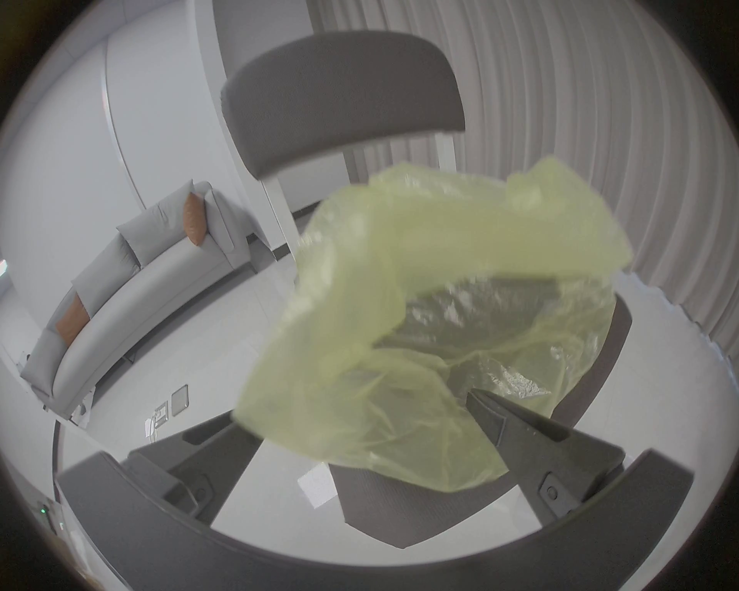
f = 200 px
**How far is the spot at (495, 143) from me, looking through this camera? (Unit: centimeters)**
89.7

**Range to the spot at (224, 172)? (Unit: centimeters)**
108.2

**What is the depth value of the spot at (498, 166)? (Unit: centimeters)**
97.8

